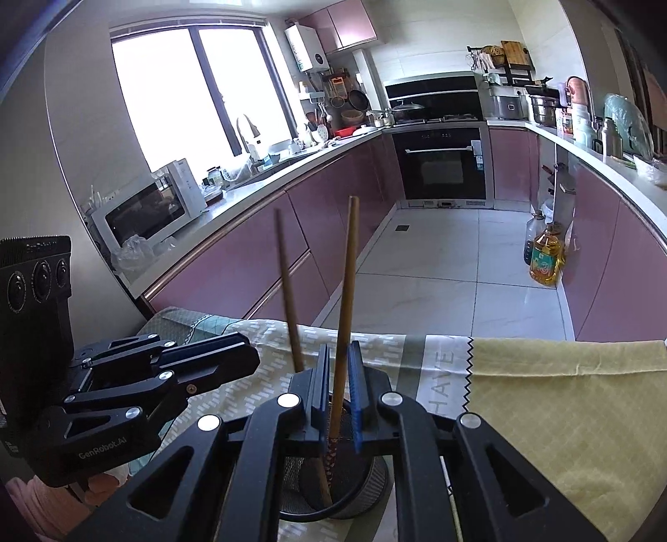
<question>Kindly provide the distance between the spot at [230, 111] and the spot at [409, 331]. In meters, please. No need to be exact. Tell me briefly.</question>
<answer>Estimated: 1.9 m.</answer>
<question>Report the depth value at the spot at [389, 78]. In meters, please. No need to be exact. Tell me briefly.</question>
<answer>Approximately 1.9 m.</answer>
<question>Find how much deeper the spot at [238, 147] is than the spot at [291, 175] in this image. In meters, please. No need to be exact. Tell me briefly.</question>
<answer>Around 0.5 m, I think.</answer>
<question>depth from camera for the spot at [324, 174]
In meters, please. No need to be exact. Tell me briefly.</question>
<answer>Depth: 1.3 m.</answer>
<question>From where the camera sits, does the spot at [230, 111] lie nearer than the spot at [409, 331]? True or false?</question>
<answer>False</answer>
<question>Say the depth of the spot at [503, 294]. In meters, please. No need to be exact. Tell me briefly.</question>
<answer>Around 1.2 m.</answer>
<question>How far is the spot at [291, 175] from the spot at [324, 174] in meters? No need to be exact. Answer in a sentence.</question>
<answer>I get 0.3 m.</answer>
